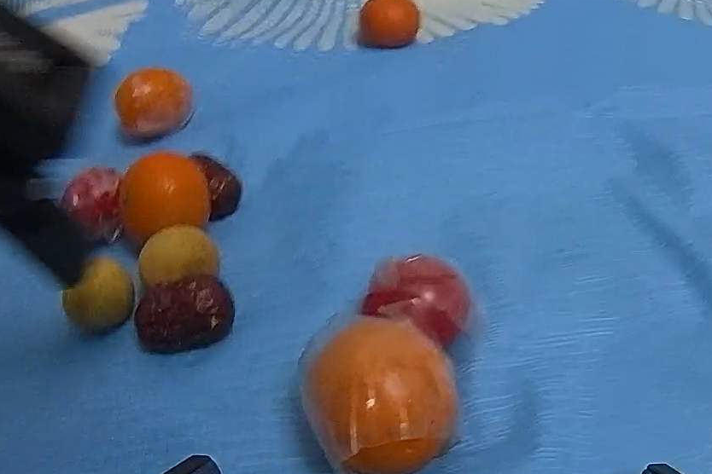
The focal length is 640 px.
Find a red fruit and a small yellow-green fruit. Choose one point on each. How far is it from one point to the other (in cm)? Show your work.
Red fruit: at (423, 292), depth ≈ 17.6 cm
Small yellow-green fruit: at (101, 300), depth ≈ 18.7 cm
Offset in the image plane ≈ 10.4 cm
Depth offset = 18.7 - 17.6 = 1.1 cm
Distance = sqrt(offset in the image plane^2 + depth offset^2) = sqrt(10.4^2 + 1.1^2) = 10.5 cm
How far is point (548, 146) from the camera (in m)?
0.264
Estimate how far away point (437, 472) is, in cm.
15.5
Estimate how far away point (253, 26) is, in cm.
37.5
